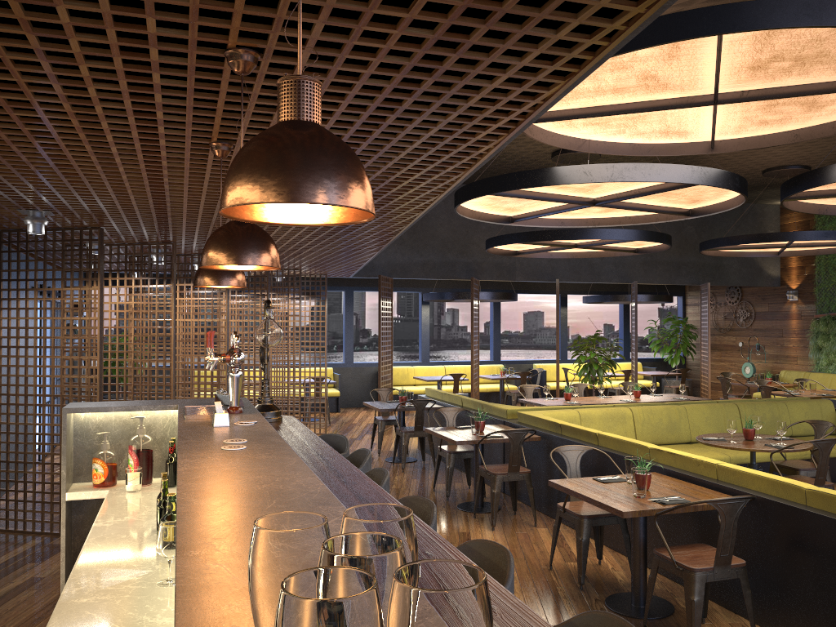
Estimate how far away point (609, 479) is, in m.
5.093
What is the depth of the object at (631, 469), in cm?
497.0
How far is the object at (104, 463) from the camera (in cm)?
409.0
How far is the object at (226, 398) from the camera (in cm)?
404.7
